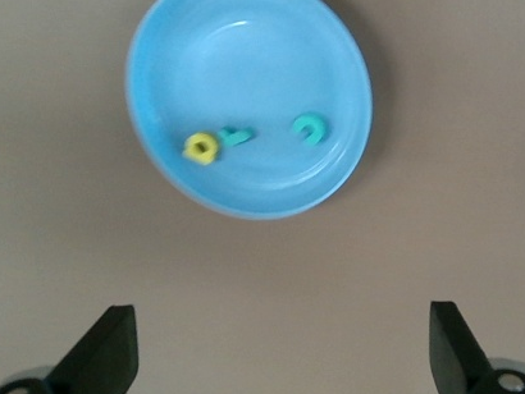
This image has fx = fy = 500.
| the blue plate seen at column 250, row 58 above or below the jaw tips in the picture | above |
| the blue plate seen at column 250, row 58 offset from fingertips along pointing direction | 23.2 centimeters |
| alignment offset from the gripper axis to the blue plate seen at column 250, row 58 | 4.3 centimeters left and 9.6 centimeters up |
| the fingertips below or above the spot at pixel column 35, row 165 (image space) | below |
